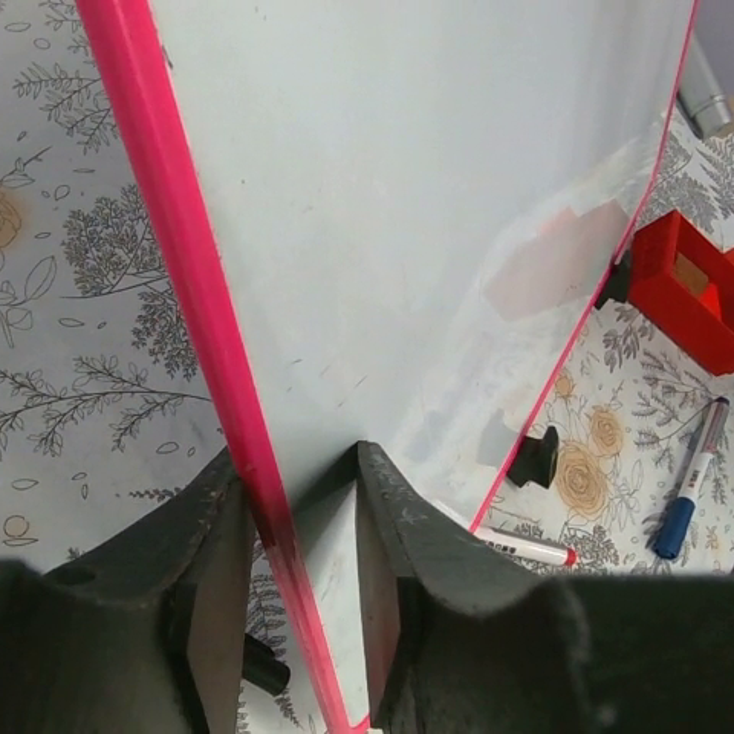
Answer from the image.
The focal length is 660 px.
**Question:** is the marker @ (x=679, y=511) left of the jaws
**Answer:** No.

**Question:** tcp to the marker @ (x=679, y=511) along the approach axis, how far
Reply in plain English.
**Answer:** To be level with the marker @ (x=679, y=511), the gripper must still advance 9.6 cm.

